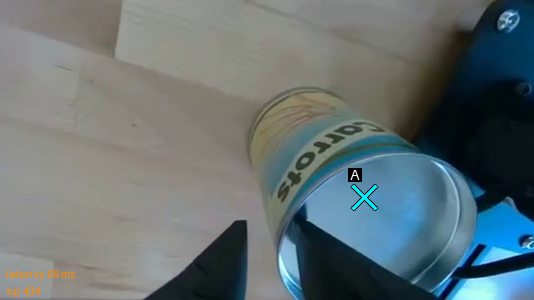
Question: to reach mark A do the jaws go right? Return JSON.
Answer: {"value": true}

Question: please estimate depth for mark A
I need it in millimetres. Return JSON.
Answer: {"value_mm": 118}

